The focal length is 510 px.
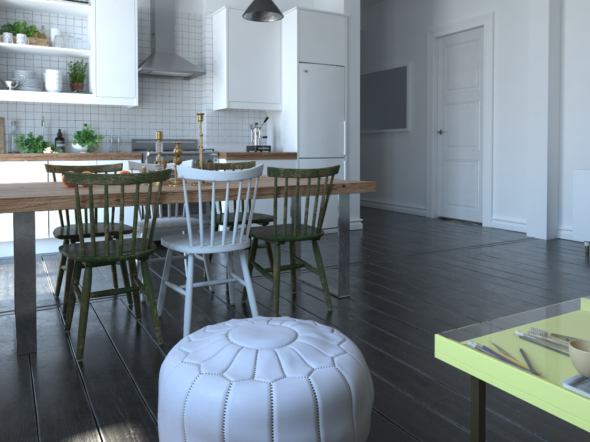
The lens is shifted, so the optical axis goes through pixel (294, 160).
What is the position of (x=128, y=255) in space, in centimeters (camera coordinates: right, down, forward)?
(-75, 43, 228)

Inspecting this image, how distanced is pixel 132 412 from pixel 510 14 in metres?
5.45

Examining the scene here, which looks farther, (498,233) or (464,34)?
(464,34)

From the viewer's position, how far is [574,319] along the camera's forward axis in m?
6.55

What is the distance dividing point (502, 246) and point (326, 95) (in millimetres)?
2285

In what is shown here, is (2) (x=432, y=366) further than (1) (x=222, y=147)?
No

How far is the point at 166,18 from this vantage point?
5185mm

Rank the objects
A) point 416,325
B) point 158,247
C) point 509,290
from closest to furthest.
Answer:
point 416,325, point 509,290, point 158,247

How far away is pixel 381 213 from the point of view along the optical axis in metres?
7.08

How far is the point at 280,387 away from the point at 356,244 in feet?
12.1

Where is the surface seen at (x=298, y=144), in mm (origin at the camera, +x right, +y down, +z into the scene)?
(33, -170, 5243)

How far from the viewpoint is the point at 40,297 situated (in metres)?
3.14

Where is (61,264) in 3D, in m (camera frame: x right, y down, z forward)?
(-1.43, 0.64, 3.10)

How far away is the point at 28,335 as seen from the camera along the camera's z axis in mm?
2276

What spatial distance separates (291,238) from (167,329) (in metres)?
0.78

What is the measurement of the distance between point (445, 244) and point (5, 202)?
12.6ft

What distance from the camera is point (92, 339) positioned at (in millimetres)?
2448

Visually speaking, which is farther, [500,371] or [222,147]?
[222,147]

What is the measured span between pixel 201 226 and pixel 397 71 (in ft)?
17.6

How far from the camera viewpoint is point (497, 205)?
19.0 feet

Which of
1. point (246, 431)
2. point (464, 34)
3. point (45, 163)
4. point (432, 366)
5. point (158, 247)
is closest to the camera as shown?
point (246, 431)

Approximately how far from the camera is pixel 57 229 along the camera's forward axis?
2.98 metres

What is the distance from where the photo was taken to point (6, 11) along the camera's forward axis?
4.66 metres
